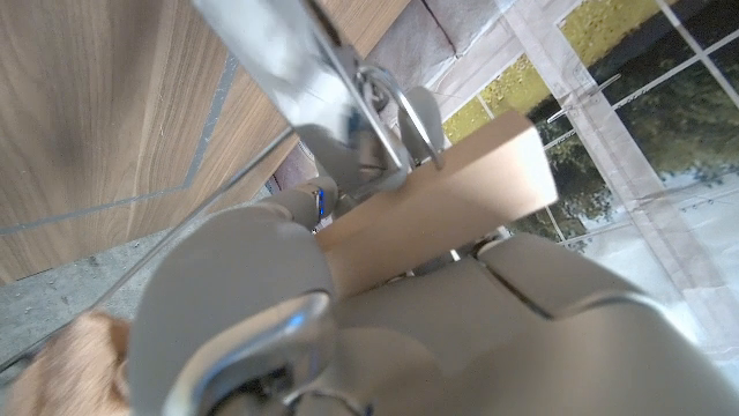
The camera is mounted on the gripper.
is pixel x=664, y=175 more distant from the lens than pixel x=463, y=35
=> nope
Estimate the distance that separates pixel x=664, y=175 and pixel x=223, y=141. I need it in mm.
=> 642
Please tell me the depth of pixel x=657, y=149 as seen from the camera. I need it in mm.
=> 299
